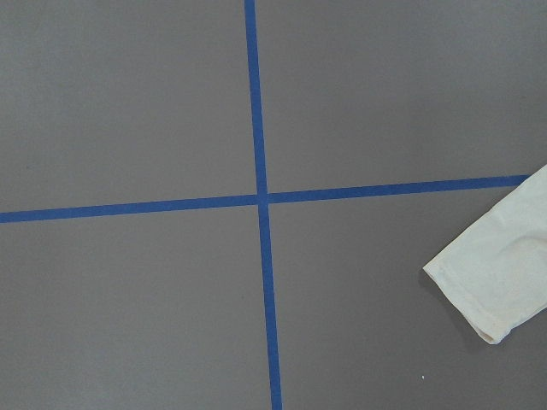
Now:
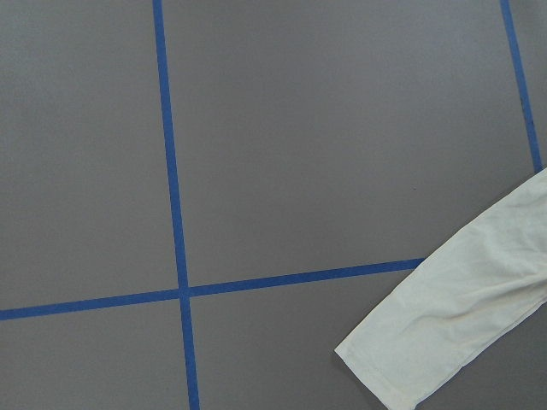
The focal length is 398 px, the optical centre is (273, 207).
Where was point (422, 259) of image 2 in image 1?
[527, 176]
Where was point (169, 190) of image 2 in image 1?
[249, 87]
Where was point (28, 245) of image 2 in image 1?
[100, 141]
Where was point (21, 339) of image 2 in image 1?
[93, 238]
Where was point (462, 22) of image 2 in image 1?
out of view
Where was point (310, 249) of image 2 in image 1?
[402, 159]
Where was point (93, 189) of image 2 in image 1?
[168, 83]
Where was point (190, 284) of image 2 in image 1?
[269, 191]
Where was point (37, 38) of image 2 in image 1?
out of view
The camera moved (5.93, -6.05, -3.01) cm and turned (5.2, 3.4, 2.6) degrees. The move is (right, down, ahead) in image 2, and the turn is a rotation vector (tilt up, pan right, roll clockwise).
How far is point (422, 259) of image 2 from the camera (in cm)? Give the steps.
Match in image 1: (527, 176)
Lens distortion: small
Without the rotation = (527, 176) rotated by (-5.2, -3.4, -2.6) degrees = (493, 202)
Shift in x = 493 - 422 = 71 px
Pixels from centre = 493 - 273 = 220 px
Depth = (focal length * move right - pixels from centre * move ahead) / shift = (398 * 5.93 - 220 * (-3.01)) / 71 = (2360.14 - (-662.2)) / 71 = 3022.34 / 71 = 42.6 cm
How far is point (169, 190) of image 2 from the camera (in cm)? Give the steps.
Match in image 1: (249, 87)
Lens distortion: small
Without the rotation = (249, 87) rotated by (-5.2, -3.4, -2.6) degrees = (221, 127)
Shift in y = 127 - 190 = -63 px
Pixels from centre = 127 - 207 = -80 px
Depth = (focal length * move down - pixels from centre * move ahead) / shift = (398 * (-6.05) - (-80) * (-3.01)) / (-63) = (-2407.9 - 240.8) / (-63) = -2648.7 / (-63) = 42.0 cm
